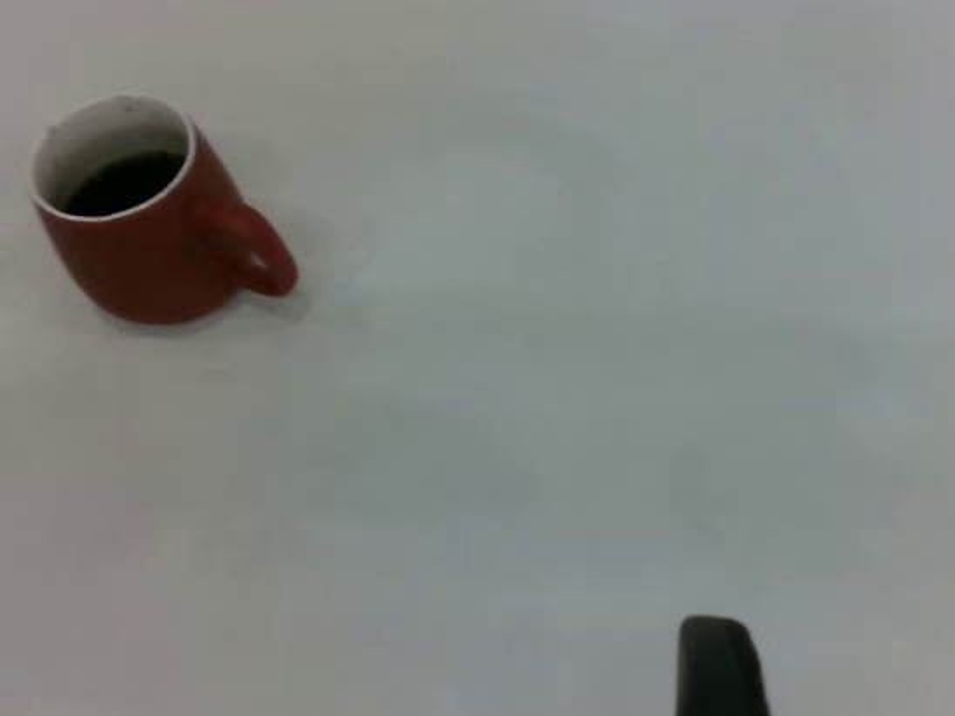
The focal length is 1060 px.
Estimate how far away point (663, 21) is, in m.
0.687
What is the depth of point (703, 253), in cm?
59.4
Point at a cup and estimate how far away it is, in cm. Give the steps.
Location: (149, 216)
Edge pixels: (76, 280), (224, 169)
Size in the image = √((224 - 76)² + (280 - 169)²) = 185 px
True size ≈ 9.6 cm
Distance from the camera = focal length × true size / size in the image = 1060 × 9.6 / 185 = 55.0 cm
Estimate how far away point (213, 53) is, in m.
0.676
